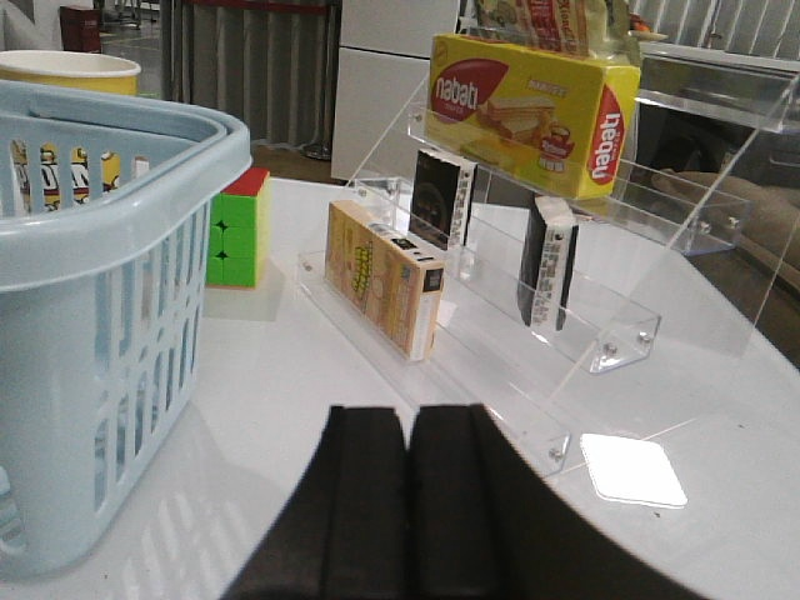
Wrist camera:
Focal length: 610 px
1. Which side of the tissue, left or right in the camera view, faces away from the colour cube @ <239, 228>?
right
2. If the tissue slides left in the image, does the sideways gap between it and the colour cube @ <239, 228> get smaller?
yes
